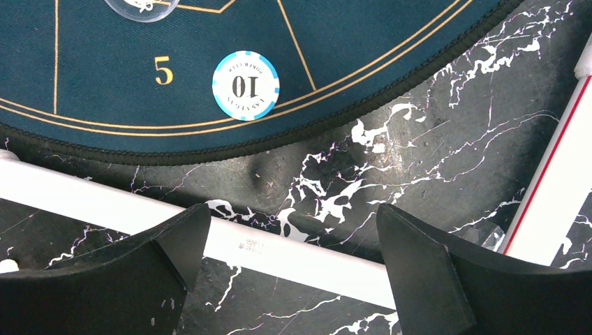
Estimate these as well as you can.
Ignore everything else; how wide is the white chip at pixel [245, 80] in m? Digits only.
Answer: 0.040
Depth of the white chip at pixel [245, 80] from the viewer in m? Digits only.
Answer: 0.180
